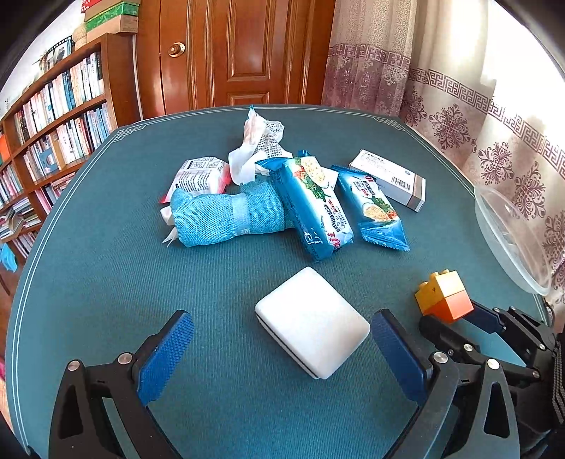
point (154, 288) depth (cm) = 14.8
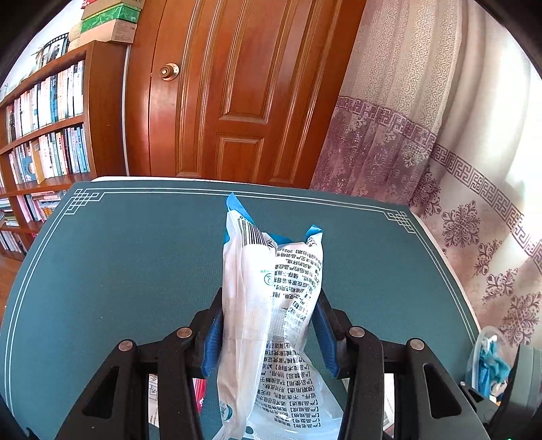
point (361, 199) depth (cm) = 42.1
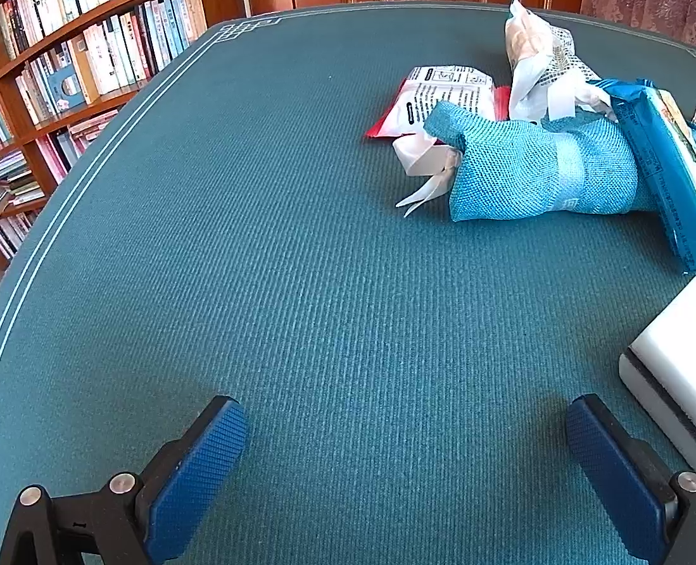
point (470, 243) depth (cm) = 14.9
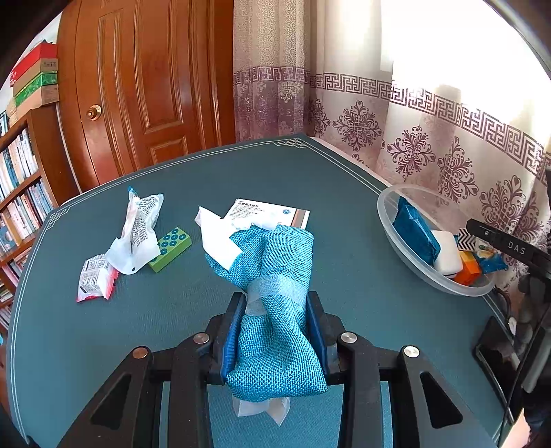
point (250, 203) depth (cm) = 27.8
